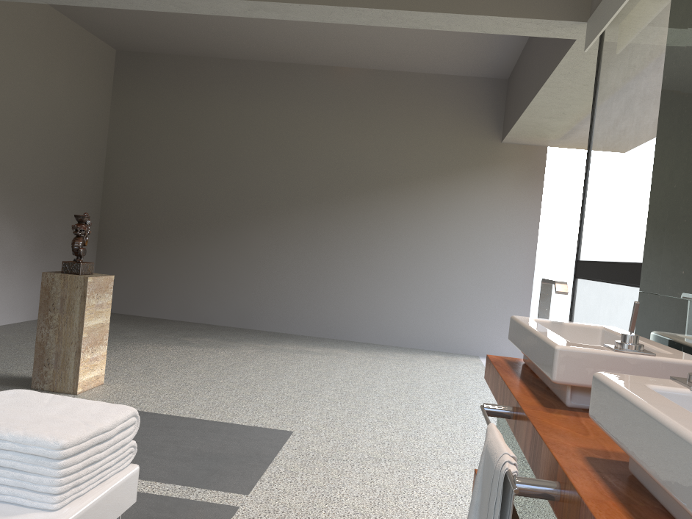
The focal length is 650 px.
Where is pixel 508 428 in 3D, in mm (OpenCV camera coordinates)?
(483, 500, 1930)

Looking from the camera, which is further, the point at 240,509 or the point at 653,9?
the point at 653,9

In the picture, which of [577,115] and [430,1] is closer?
[430,1]

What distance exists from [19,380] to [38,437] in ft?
10.7

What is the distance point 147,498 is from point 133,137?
5.74 meters

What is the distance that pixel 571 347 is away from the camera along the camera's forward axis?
1.47m

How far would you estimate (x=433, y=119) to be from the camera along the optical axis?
708 cm

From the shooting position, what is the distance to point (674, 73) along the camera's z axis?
2.03m

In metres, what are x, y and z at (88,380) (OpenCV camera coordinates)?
(-1.56, 0.73, 3.97)

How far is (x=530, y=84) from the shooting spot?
5238 mm

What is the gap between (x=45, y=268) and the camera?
21.5 feet

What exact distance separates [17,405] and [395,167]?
6034mm

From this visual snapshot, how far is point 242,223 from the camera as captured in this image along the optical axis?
7328 millimetres

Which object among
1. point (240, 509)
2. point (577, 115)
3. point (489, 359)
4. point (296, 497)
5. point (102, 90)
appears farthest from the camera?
point (102, 90)

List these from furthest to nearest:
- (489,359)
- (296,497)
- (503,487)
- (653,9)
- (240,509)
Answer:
1. (653,9)
2. (296,497)
3. (240,509)
4. (489,359)
5. (503,487)

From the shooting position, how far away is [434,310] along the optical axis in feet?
23.3

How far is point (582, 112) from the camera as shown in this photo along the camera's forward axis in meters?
5.27

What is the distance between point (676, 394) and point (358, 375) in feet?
14.2

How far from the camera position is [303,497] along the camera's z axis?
2.65 m

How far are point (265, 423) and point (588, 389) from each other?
2.43 meters

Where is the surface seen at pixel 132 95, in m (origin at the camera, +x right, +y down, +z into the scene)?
(-2.44, -1.88, 7.46)

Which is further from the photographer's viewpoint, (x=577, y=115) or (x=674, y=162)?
(x=577, y=115)

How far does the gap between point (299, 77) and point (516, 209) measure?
9.18ft
